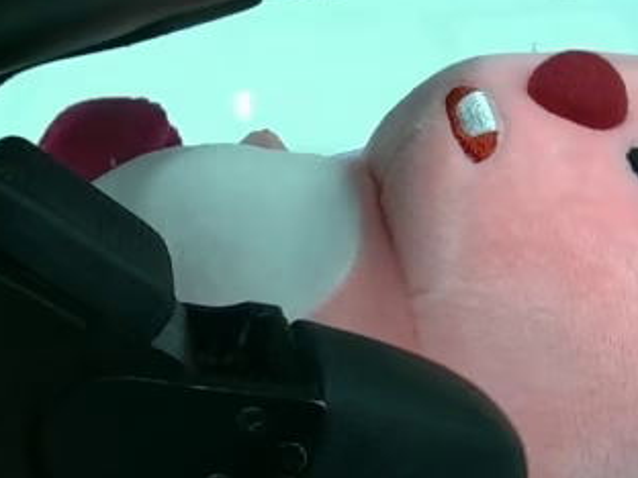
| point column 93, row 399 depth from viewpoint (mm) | 88 |
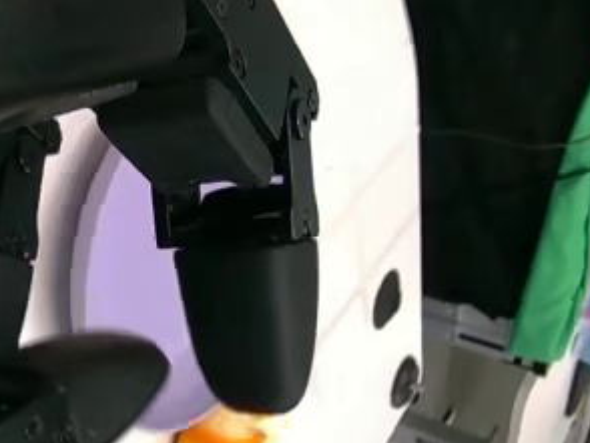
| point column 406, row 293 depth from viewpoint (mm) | 803 |
